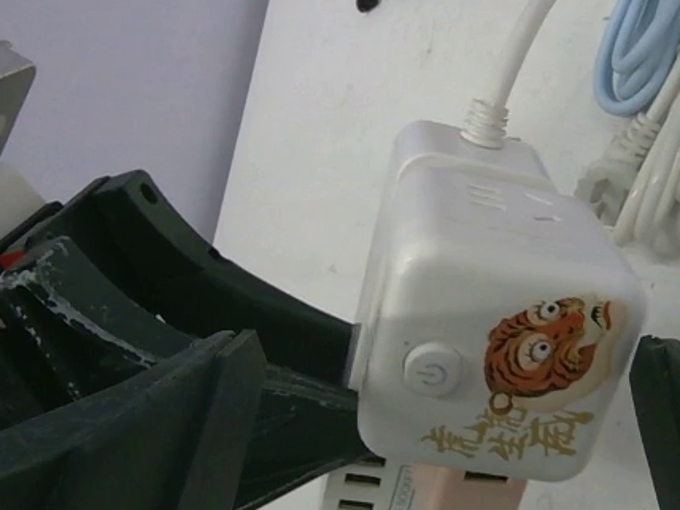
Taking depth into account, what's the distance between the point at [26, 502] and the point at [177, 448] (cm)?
3.8 centimetres
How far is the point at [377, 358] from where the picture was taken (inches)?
6.0 inches
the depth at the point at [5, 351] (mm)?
203 millimetres
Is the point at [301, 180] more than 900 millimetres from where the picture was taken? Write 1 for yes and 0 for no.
0
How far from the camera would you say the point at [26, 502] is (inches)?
3.0 inches
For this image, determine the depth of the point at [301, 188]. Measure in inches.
24.5 inches
